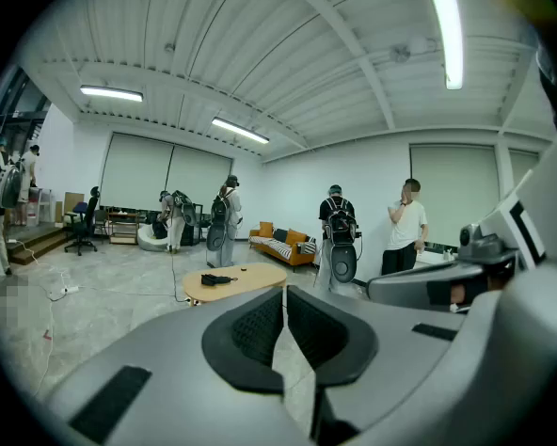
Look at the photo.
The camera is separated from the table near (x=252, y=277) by 1.29 meters.
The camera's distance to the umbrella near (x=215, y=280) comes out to 1.05 meters.
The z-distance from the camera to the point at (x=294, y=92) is 1.64 meters.
